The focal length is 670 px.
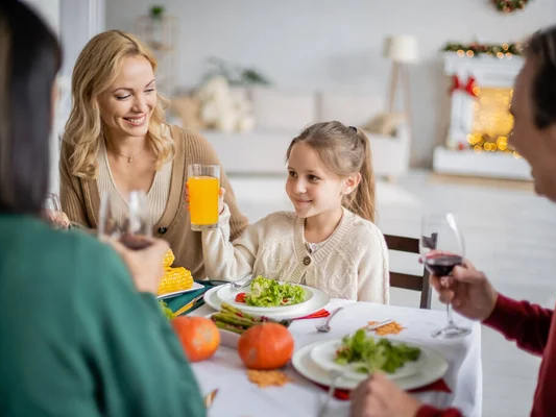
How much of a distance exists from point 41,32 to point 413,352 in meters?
0.89

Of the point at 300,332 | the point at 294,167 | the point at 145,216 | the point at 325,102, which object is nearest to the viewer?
the point at 145,216

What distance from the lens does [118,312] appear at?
80 cm

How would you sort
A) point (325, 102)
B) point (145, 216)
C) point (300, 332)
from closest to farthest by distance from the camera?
point (145, 216)
point (300, 332)
point (325, 102)

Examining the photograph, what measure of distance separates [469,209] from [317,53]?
383 cm

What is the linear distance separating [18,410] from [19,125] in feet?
1.07

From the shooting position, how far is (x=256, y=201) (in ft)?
21.9

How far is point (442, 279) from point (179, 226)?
1.13 meters

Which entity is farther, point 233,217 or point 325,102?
point 325,102

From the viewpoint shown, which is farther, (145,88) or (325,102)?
(325,102)

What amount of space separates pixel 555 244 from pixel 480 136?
3.96 meters

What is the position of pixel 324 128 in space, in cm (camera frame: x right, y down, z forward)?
(15, -26, 215)

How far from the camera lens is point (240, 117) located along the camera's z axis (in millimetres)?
8500

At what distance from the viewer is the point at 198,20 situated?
980cm

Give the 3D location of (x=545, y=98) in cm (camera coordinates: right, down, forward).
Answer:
(46, -19, 115)

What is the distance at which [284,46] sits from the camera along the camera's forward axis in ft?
31.8

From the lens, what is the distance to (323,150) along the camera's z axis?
6.91 ft

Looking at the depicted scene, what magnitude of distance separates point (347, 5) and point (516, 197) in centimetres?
368

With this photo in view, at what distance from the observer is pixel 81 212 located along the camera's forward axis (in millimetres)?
2354

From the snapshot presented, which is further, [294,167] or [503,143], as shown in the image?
[503,143]

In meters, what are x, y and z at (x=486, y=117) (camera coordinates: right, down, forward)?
(2.92, -1.28, 9.40)

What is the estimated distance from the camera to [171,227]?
233cm

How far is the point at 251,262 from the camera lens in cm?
219
